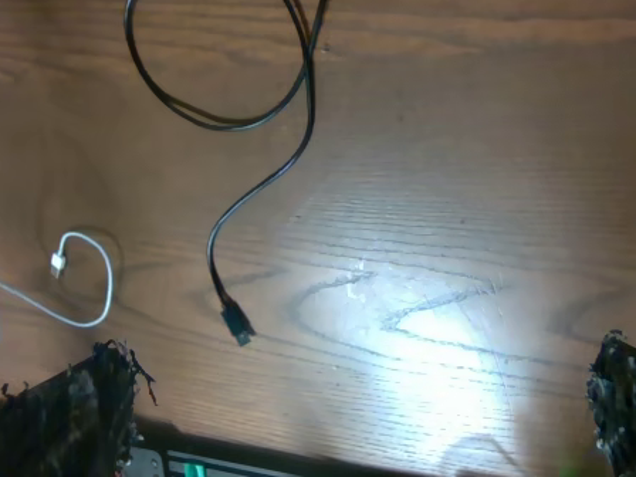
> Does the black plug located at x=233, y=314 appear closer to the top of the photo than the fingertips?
Yes.
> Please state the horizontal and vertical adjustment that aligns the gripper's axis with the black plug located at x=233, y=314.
Left: 11.5 centimetres and down: 19.6 centimetres.
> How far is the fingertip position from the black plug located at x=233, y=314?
37.1 centimetres.
